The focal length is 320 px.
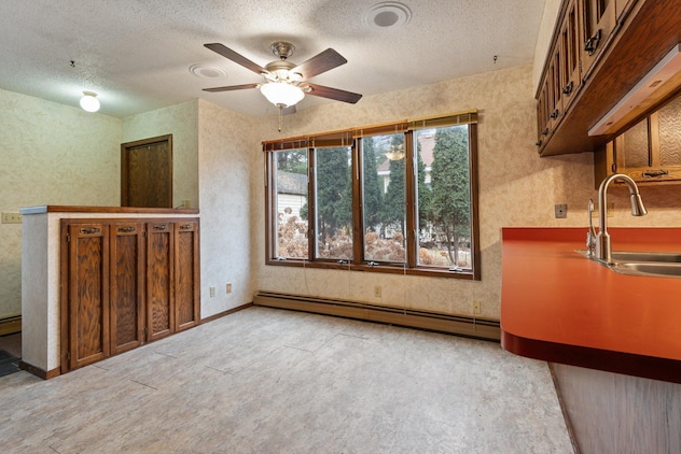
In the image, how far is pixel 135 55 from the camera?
2623 millimetres

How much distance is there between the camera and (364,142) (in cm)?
358

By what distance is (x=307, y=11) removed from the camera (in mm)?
2081

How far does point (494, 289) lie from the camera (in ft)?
9.81

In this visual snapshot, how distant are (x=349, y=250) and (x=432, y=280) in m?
0.99

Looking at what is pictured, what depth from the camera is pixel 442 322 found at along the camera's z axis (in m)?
3.15

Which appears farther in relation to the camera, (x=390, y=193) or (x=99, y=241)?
(x=390, y=193)

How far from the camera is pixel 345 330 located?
324cm

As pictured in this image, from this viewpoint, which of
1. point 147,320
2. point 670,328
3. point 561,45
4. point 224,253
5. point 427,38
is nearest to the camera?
point 670,328

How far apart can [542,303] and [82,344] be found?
317cm

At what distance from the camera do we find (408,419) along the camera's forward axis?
1.81 m

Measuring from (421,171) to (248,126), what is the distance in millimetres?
2371

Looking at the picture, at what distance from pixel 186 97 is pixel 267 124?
98 centimetres

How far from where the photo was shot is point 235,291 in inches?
158

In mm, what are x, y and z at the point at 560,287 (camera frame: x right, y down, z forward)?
(665, 183, 969)

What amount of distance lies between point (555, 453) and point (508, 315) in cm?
138

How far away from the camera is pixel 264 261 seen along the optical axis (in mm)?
4185

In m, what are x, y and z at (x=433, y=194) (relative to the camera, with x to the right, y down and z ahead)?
(0.94, -0.33, 3.25)

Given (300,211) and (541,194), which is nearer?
(541,194)

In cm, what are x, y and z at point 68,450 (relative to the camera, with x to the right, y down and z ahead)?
(-137, 112, 161)

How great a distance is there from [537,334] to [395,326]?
2888mm

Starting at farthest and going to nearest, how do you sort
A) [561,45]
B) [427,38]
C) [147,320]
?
1. [147,320]
2. [427,38]
3. [561,45]
